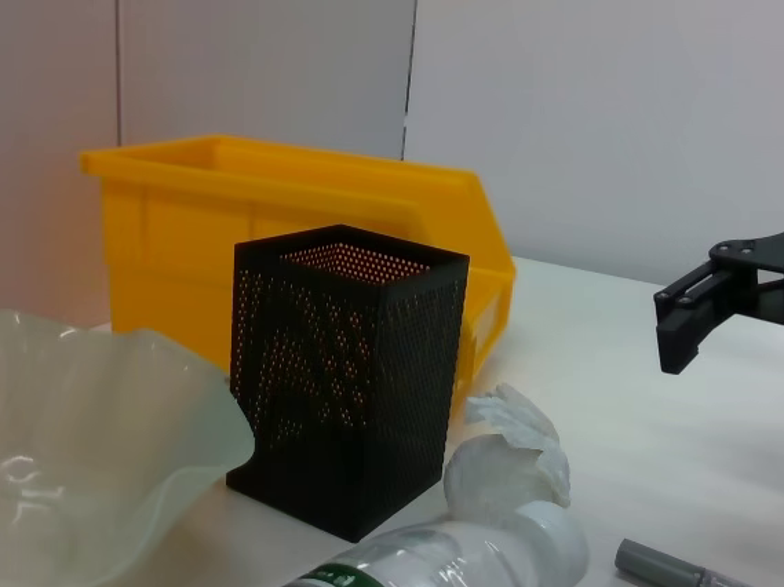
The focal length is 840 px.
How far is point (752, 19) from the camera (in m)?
0.746
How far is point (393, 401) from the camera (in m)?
0.334
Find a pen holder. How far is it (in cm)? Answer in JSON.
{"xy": [347, 313], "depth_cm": 30.4}
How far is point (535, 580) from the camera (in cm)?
27.4
